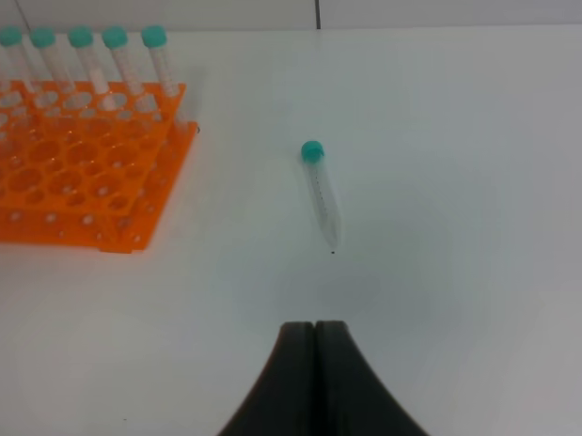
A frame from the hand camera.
By what amount is the spot at pixel (0,213) deeper than the spot at pixel (492,382)?
(A) 152 mm
(B) 229 mm
(C) 101 mm
C
Tell me the distance from the camera to the spot at pixel (370,106).
(A) 596 mm
(B) 1107 mm
A
If I drew a straight line from the spot at pixel (492,382) to the spot at pixel (526,83), how long would it be?
(A) 767 mm
(B) 515 mm
(C) 232 mm
(D) 345 mm
D
Less than 200 mm between the lens and the spot at pixel (303,352)?
(A) No
(B) Yes
B
Checking: how far is the spot at pixel (123,386) from my camera right now?
(A) 43 mm
(B) 411 mm
(C) 92 mm
(D) 194 mm
B
